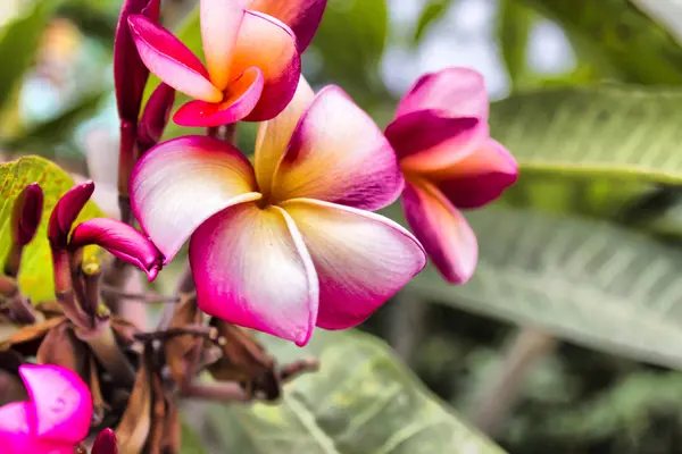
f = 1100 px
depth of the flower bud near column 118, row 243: 9.9 inches
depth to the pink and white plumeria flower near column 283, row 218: 9.9 inches
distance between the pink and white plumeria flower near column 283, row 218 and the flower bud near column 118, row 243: 1.5 inches
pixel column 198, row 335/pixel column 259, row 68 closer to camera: pixel column 259, row 68
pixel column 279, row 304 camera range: 9.4 inches
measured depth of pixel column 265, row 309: 9.4 inches
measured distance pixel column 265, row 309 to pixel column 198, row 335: 2.6 inches
